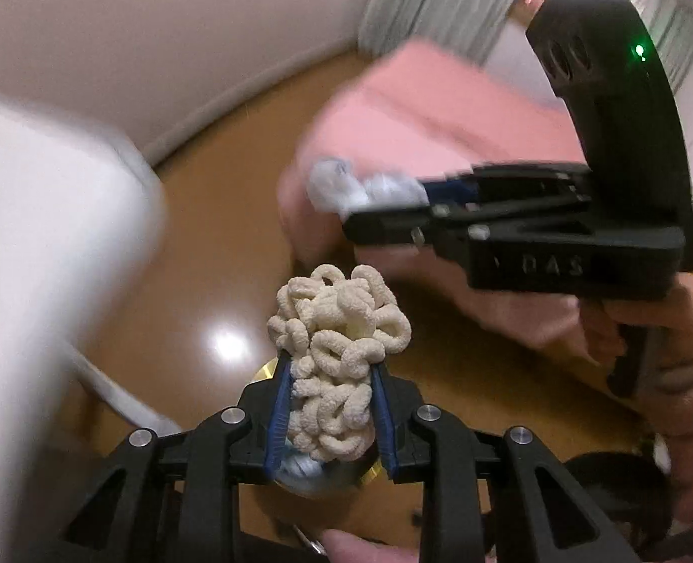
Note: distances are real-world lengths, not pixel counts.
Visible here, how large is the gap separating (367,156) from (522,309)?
1.558 feet

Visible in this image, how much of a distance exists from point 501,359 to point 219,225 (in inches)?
39.58

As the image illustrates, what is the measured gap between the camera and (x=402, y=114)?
0.749m

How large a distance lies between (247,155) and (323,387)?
3.600 ft

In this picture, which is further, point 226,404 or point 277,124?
point 277,124

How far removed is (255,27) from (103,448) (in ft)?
4.844

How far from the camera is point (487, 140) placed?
843 mm

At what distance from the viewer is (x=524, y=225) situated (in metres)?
0.117

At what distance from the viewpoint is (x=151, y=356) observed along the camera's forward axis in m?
0.588

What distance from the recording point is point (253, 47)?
3.197ft

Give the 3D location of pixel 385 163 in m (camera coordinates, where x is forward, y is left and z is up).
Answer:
(0.559, -0.076, 0.225)

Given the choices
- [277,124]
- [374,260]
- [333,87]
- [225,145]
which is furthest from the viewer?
[333,87]

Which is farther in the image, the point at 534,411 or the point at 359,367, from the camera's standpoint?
the point at 534,411

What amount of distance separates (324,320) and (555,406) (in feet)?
4.021

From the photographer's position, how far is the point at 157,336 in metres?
0.615

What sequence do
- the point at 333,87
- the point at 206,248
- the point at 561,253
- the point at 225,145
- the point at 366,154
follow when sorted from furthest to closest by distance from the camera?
the point at 333,87 > the point at 225,145 > the point at 206,248 > the point at 366,154 > the point at 561,253

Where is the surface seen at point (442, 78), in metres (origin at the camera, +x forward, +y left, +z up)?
(1.056, -0.423, 0.857)

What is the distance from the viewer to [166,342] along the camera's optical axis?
0.617 metres

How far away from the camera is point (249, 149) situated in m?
1.052

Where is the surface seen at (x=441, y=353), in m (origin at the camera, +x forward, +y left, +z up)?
(0.868, -0.284, -0.210)

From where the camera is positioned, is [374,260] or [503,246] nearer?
[503,246]

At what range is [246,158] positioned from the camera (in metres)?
1.021

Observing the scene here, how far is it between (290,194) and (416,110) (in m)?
0.540
